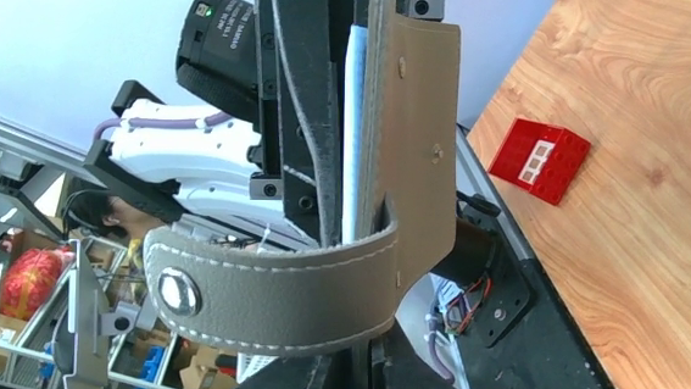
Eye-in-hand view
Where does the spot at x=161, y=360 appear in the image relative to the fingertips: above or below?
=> Below
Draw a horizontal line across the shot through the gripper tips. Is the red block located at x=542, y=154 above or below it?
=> Above
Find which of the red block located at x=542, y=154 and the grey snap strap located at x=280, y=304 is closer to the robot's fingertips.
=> The grey snap strap
